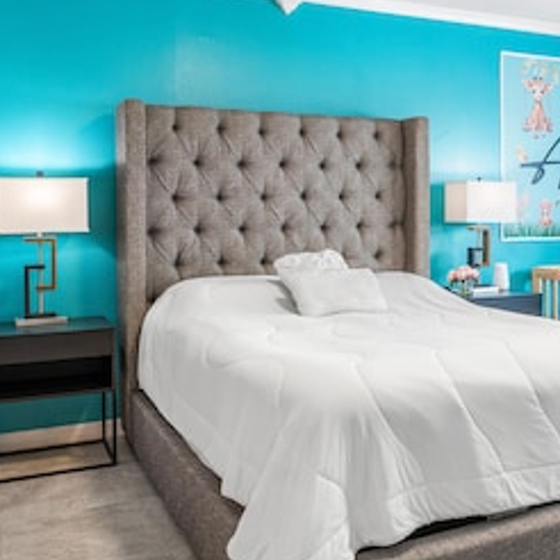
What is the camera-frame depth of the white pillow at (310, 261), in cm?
342.8
